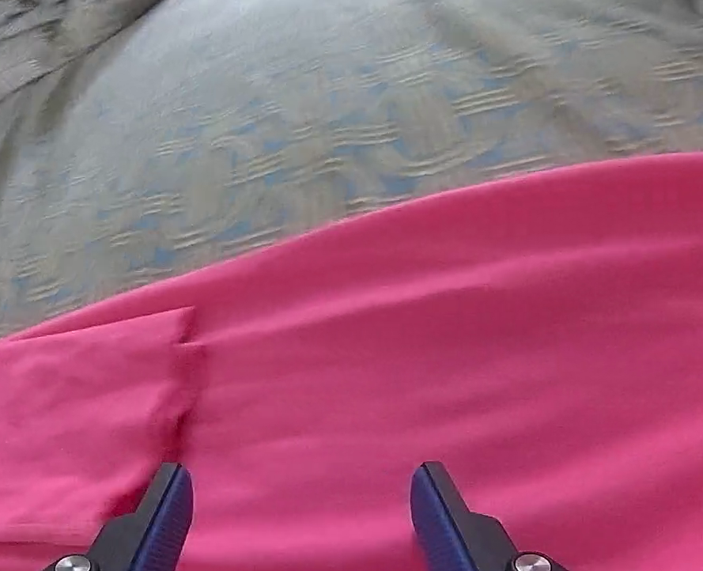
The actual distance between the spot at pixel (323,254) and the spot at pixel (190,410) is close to 3.1 in.
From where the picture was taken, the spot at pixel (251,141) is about 11.3 in away.
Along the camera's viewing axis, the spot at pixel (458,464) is 5.3 in out.
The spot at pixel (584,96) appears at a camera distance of 8.9 in.
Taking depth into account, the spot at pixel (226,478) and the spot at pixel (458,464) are 3.1 in apart.
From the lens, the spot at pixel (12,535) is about 5.7 in away.
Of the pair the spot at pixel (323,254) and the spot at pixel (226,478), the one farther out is the spot at pixel (323,254).
